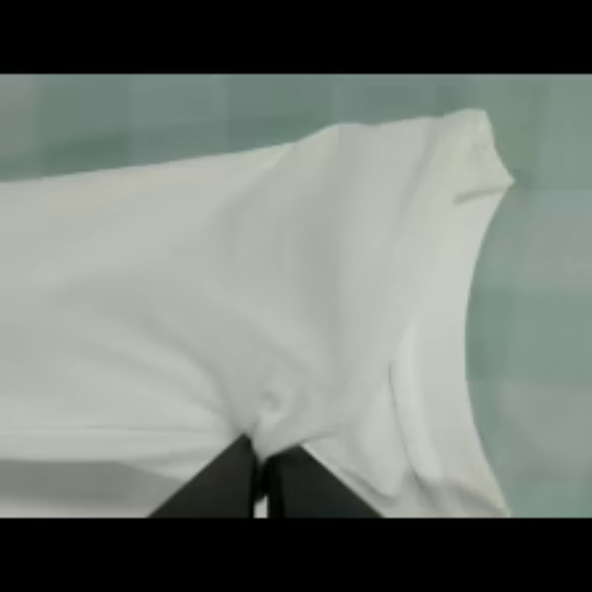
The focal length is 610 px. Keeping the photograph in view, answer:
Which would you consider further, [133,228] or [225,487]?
[133,228]

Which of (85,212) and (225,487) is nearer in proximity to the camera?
(225,487)

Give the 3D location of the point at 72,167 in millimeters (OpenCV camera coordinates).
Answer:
(-75, -66, 248)

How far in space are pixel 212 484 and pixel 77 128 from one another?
0.165m

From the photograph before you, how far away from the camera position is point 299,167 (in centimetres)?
23.2

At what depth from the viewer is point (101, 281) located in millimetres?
239

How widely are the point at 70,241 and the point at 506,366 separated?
183 mm

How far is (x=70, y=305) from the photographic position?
243mm

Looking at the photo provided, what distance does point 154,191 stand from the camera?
237 mm

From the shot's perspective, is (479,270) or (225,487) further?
(479,270)

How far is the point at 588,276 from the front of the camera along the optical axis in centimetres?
23.4

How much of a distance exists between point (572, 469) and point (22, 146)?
0.870 feet

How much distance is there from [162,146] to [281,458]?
13.9 cm

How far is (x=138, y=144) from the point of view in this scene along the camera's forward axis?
0.796ft

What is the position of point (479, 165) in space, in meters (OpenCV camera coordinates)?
(0.083, -0.061, 0.226)

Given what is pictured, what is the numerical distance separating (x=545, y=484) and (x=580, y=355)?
59mm

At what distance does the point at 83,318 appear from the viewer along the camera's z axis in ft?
0.801

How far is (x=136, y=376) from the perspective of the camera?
25.0 cm

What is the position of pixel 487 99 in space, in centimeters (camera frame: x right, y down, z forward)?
(8.3, -8.3, 22.0)

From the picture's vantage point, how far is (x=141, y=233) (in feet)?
0.775

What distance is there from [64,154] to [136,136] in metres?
0.031
